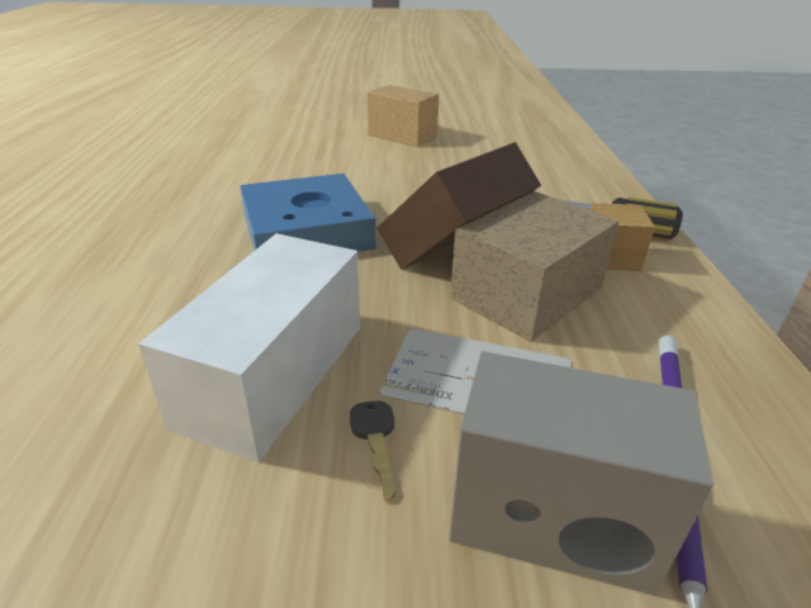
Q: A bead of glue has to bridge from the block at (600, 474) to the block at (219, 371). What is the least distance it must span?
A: about 8.0cm
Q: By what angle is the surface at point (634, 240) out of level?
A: about 90 deg
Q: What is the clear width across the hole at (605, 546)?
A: about 2.9cm
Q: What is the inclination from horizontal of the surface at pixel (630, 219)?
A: about 1 deg
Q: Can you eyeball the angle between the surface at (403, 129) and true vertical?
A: about 0 deg
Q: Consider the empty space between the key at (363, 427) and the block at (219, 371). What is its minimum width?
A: about 2.3cm
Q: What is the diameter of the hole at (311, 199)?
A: about 2.8cm
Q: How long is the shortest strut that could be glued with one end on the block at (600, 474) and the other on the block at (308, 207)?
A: about 18.3cm
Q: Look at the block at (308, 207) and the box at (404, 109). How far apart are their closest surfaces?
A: about 14.0cm
